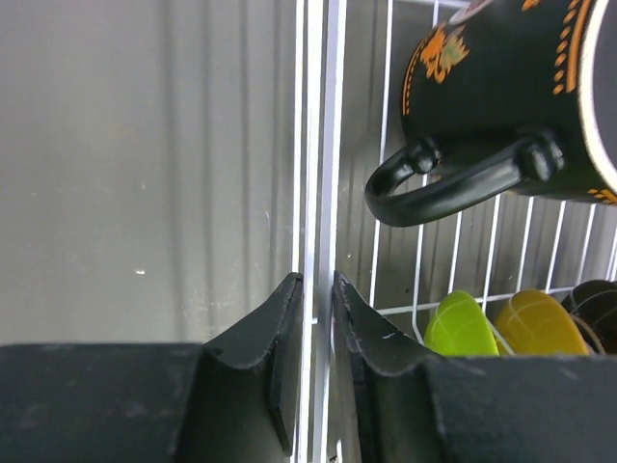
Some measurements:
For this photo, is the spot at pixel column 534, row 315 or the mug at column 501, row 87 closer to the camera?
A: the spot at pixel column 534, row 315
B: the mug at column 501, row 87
B
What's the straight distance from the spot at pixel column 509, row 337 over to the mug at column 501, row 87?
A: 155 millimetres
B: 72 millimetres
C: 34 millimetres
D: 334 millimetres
A
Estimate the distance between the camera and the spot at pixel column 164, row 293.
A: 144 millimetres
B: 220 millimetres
B
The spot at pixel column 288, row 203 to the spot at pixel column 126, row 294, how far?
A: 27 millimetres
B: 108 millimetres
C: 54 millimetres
B
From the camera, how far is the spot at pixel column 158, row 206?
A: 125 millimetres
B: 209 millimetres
B
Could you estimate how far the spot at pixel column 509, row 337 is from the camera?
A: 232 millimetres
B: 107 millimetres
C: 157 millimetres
A
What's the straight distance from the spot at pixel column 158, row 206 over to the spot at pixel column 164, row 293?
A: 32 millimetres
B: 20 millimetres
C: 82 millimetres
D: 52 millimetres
D
